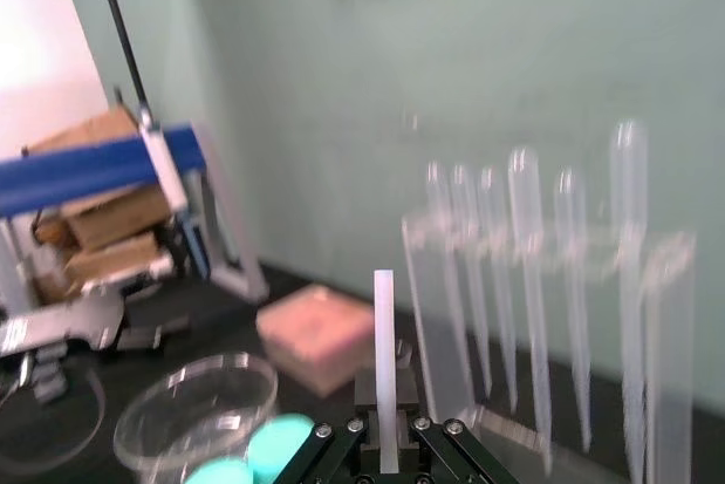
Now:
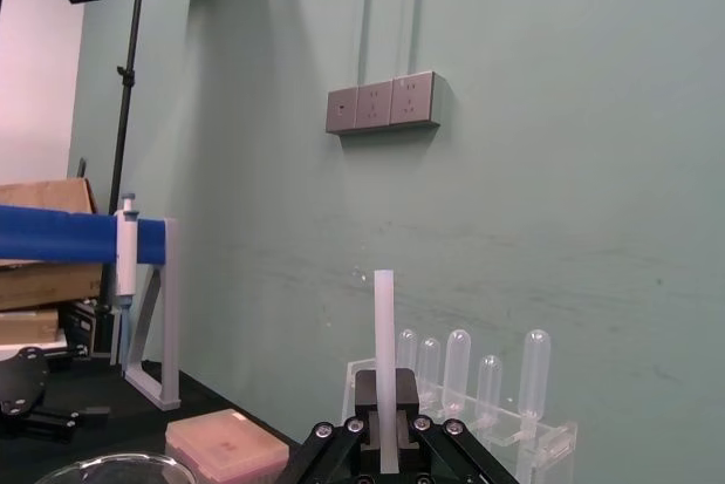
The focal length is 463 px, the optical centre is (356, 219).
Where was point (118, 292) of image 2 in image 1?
[172, 206]
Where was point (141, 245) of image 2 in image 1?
[176, 156]
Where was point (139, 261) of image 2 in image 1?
[182, 172]
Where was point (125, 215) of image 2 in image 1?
[149, 132]
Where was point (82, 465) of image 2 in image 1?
[169, 382]
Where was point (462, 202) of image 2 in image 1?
[504, 1]
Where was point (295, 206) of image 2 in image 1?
[324, 67]
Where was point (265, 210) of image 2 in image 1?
[295, 81]
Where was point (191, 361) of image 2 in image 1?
[278, 246]
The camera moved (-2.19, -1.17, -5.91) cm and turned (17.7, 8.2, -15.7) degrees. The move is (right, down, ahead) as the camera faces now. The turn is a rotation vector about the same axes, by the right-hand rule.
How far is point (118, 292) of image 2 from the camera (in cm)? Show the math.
Match in image 1: (172, 206)
Lens distortion: small
With the camera's turn undone = (172, 206) rotated by (-17.7, -8.2, 15.7) degrees = (76, 290)
Disparity in x = 76 - 118 = -42 px
Pixels from centre = 76 - 356 = -280 px
Depth = (focal length * move right - pixels from centre * move ahead) / disparity = (463 * (-2.19) - (-280) * (-5.91)) / (-42) = (-1013.97 - 1654.8) / (-42) = -2668.77 / (-42) = 63.5 cm
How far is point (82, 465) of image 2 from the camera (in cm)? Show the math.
Match in image 1: (169, 382)
Lens distortion: small
With the camera's turn undone = (169, 382) rotated by (-17.7, -8.2, 15.7) degrees = (-25, 503)
Disparity in x = -25 - 82 = -107 px
Pixels from centre = -25 - 356 = -381 px
Depth = (focal length * move right - pixels from centre * move ahead) / disparity = (463 * (-2.19) - (-381) * (-5.91)) / (-107) = (-1013.97 - 2251.71) / (-107) = -3265.68 / (-107) = 30.5 cm
